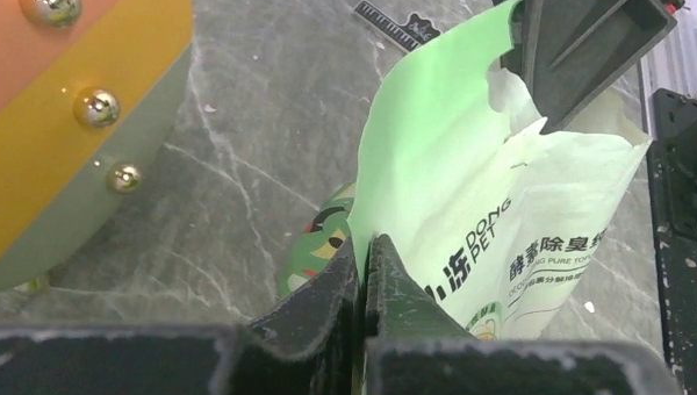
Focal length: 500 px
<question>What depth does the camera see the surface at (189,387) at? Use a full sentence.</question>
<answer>The z-distance from the camera to the surface at (189,387) is 34 millimeters.</answer>
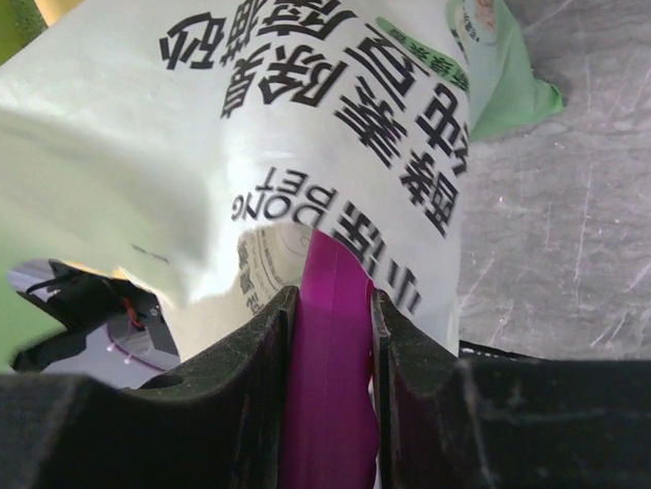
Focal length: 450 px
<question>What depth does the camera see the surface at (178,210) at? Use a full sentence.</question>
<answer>The z-distance from the camera to the surface at (178,210) is 153 millimeters.</answer>
